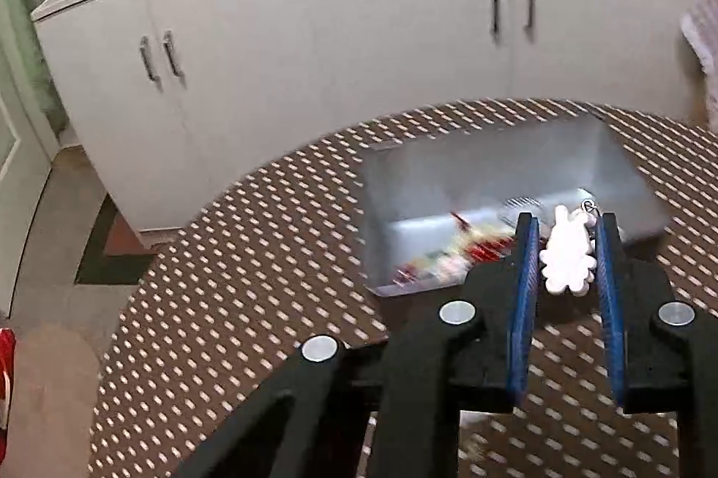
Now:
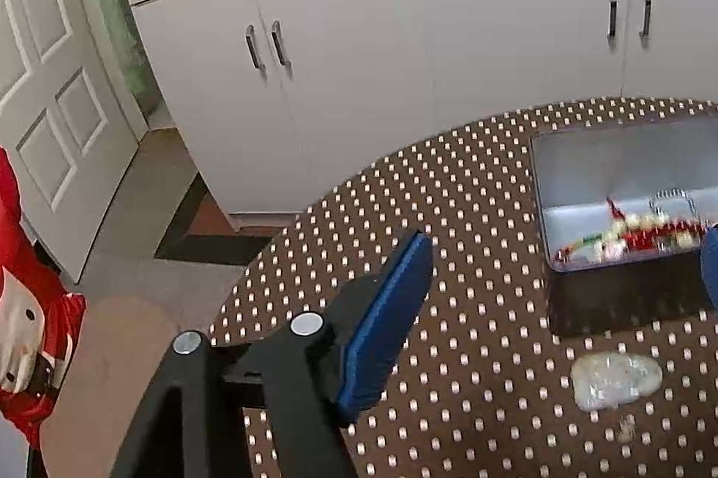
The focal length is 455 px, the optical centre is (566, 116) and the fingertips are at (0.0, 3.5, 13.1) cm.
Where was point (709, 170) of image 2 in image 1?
[563, 176]
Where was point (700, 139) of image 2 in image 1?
[552, 146]
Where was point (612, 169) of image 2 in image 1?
[458, 180]
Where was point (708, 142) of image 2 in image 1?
[561, 148]
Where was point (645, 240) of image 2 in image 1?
[491, 254]
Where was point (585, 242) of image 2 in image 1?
[429, 258]
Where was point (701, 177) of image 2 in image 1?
[555, 183]
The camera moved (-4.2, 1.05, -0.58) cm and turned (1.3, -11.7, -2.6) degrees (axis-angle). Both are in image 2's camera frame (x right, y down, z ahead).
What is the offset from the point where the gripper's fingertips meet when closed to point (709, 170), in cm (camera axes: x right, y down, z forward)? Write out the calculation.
Same point in image 1: (563, 176)
Lens distortion: too large to triangulate
Estimated depth ≈ 28.8 cm
Right of the camera ≈ 9.4 cm
Down from the camera ≈ 3.6 cm
Offset = (right, down, depth) - fingertips = (9.4, 3.6, 28.8) - (0.0, 3.5, 13.1) = (9.4, 0.1, 15.7) cm
Between the fingers? no
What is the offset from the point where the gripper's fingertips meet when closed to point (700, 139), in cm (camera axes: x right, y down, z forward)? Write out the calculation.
Same point in image 1: (552, 146)
Lens distortion: too large to triangulate
Estimated depth ≈ 27.0 cm
Right of the camera ≈ 8.2 cm
Down from the camera ≈ 1.5 cm
Offset = (right, down, depth) - fingertips = (8.2, 1.5, 27.0) - (0.0, 3.5, 13.1) = (8.2, -2.0, 13.9) cm
Between the fingers? no
